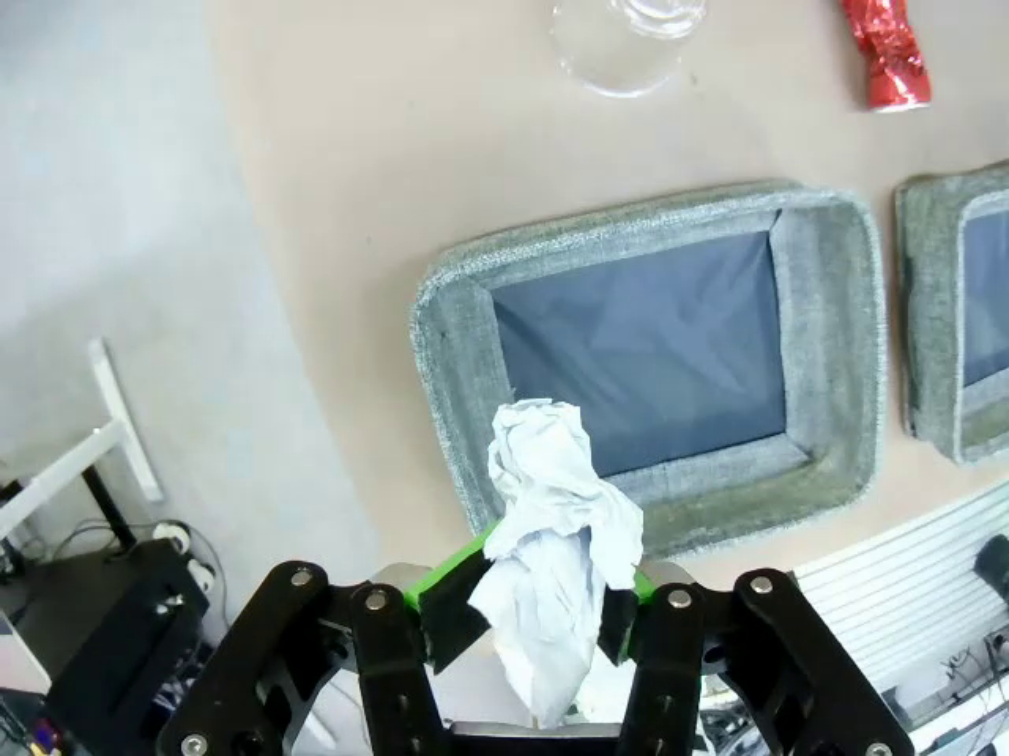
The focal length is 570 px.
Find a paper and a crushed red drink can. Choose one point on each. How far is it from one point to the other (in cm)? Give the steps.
Paper: at (565, 542), depth ≈ 12.2 cm
Crushed red drink can: at (880, 27), depth ≈ 28.1 cm
Offset in the image plane ≈ 37.6 cm
Depth offset = 28.1 - 12.2 = 15.9 cm
Distance = √(offset in the image plane² + depth offset²) = √(37.6² + 15.9²) = 40.8 cm
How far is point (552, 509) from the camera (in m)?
0.122
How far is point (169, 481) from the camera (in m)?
1.419
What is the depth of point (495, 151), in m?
0.355
